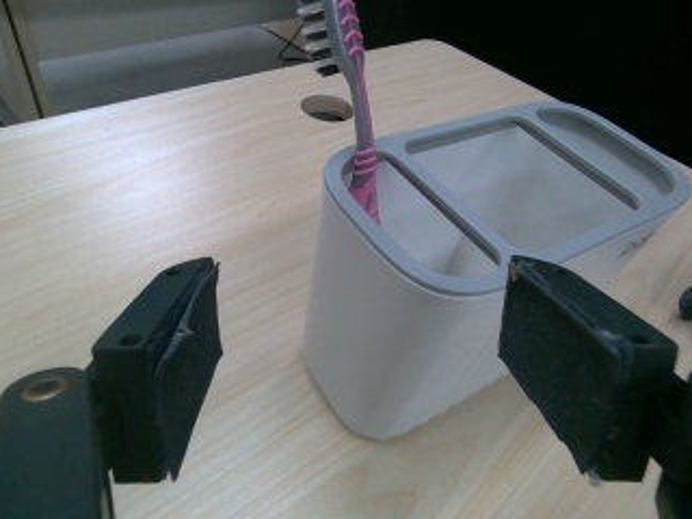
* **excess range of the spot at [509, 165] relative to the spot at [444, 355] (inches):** 3
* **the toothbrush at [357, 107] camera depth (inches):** 6
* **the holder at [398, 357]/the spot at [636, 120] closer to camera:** holder at [398, 357]
